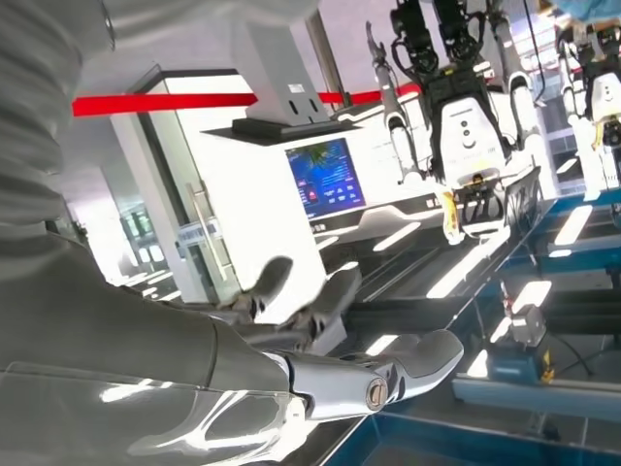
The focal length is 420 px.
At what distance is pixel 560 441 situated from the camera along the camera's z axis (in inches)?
74.93

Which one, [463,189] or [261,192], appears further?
[261,192]

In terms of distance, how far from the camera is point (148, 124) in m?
3.57

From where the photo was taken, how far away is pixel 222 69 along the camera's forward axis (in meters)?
3.68

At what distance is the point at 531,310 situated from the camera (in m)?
1.95

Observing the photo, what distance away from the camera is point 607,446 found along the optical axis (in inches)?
70.47

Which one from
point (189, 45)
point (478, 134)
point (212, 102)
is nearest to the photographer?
point (212, 102)

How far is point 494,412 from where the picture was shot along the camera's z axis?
7.225ft

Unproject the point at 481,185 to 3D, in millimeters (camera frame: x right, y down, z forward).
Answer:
(836, -229, 1974)

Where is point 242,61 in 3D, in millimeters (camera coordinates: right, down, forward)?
(-215, -548, 1365)

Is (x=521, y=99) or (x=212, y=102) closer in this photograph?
(x=212, y=102)

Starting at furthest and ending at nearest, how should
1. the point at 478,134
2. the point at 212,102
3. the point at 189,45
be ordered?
the point at 189,45 > the point at 478,134 > the point at 212,102

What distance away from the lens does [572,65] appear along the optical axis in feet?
11.03

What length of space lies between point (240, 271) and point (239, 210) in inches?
19.37

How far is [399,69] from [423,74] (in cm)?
23.2

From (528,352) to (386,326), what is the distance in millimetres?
1998

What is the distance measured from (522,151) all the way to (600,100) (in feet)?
6.75

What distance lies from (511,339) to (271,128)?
1615mm

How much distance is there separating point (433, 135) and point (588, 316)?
223.6 cm

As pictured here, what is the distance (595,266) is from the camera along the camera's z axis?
3439 mm

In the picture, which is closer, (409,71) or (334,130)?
(334,130)

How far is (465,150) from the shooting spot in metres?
1.88

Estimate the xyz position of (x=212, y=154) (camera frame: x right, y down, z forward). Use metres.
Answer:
(-0.750, -0.609, 3.347)
